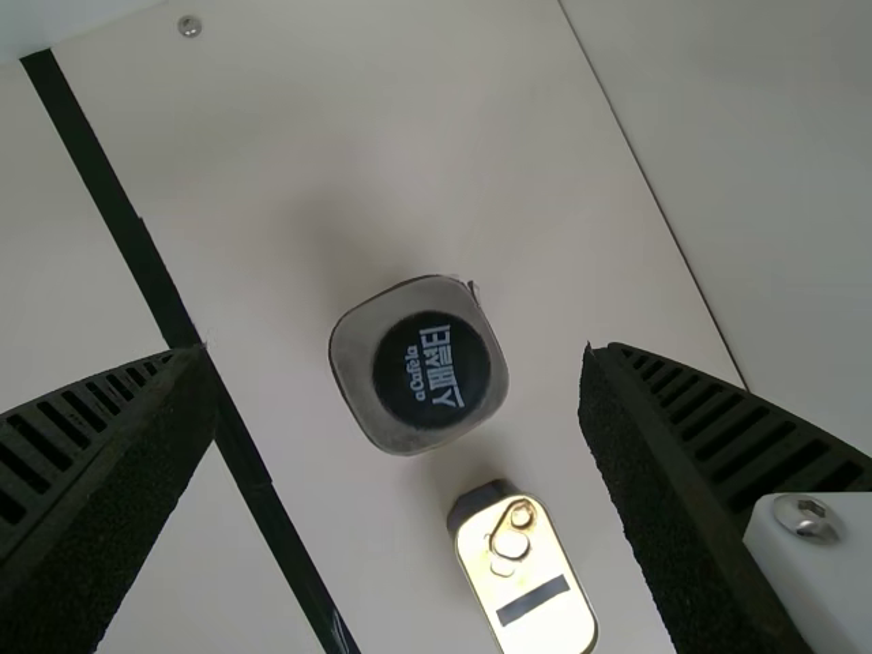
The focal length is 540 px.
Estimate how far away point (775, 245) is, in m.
0.29
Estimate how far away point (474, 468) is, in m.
0.34
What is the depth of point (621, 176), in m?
0.35
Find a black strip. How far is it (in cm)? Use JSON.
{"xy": [519, 606], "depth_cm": 29.1}
